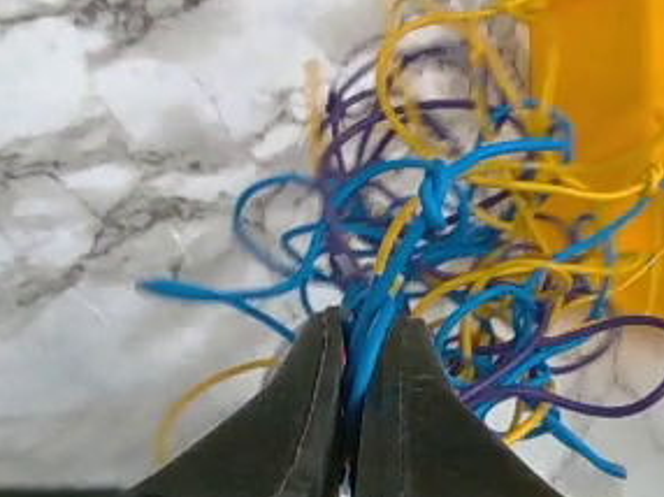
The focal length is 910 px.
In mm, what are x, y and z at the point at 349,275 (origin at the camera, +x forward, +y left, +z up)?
(321, -7, -9)

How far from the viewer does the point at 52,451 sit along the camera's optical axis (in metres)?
0.254

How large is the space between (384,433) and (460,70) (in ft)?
1.023

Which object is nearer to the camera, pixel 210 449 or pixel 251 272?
pixel 210 449

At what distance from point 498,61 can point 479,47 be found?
1.2 cm

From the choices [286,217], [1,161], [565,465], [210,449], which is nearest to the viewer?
[210,449]

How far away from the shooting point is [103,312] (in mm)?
273

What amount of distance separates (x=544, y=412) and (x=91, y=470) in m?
0.173

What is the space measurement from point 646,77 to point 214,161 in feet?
0.536

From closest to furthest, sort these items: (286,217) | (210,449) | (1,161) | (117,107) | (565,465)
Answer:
(210,449)
(1,161)
(117,107)
(286,217)
(565,465)

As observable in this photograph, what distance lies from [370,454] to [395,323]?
0.165 feet

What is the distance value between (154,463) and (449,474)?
7.91 inches

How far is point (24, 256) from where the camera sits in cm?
26.4

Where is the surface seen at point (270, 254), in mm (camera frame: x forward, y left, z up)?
(309, 20, -2)

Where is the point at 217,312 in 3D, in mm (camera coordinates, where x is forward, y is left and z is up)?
(293, 36, -20)

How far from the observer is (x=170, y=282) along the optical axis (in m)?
0.287

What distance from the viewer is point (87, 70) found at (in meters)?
0.290

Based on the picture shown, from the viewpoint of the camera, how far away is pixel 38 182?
27.2 cm

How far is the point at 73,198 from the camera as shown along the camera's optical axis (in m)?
0.276

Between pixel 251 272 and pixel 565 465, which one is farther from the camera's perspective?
pixel 565 465

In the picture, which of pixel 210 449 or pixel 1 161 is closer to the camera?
pixel 210 449

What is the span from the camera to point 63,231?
0.272m

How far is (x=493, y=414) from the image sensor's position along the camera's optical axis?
1.123 ft
